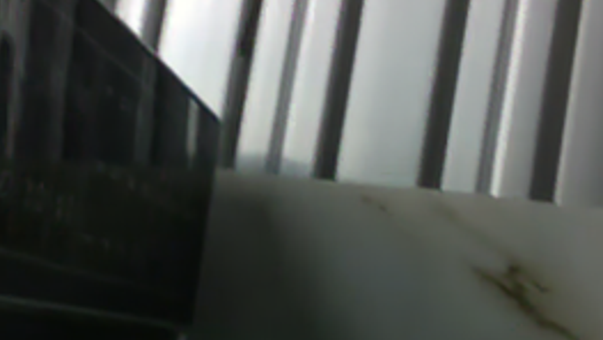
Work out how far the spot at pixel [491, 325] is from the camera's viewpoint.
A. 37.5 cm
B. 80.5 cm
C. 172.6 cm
A.
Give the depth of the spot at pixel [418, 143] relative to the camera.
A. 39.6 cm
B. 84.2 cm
A.
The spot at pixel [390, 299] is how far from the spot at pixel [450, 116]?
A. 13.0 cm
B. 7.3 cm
B.
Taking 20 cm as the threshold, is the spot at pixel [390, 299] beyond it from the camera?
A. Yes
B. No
A.
